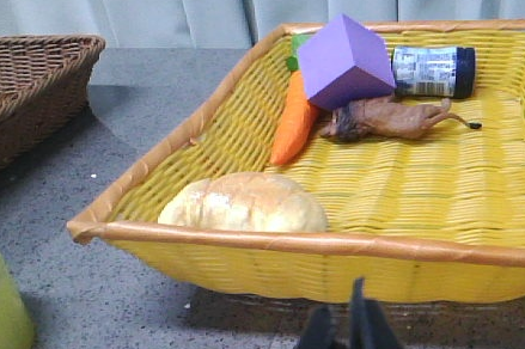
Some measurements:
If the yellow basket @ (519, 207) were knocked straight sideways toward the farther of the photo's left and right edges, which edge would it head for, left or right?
Left

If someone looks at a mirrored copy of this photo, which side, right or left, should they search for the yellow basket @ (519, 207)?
Left

